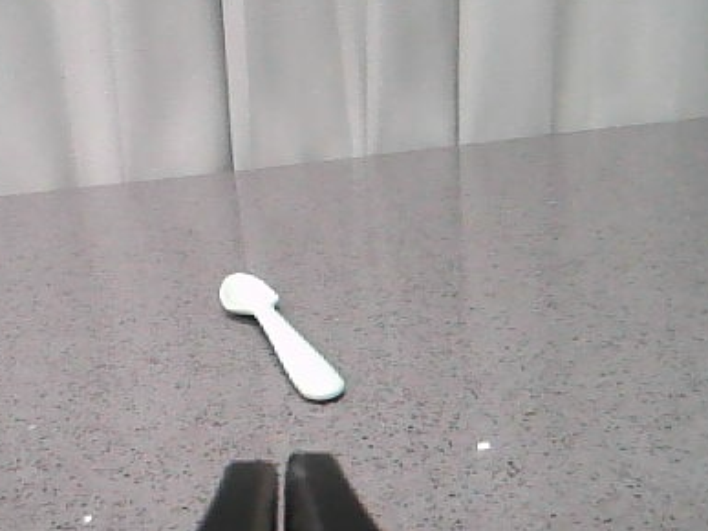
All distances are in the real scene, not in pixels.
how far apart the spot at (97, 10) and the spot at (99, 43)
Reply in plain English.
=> The segment joining the spot at (97, 10) and the spot at (99, 43) has a length of 1.2 in.
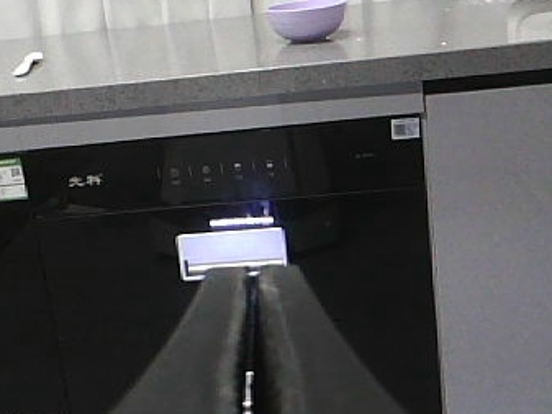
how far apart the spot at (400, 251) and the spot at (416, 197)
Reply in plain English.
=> The segment joining the spot at (400, 251) and the spot at (416, 197) has a length of 3.5 in.
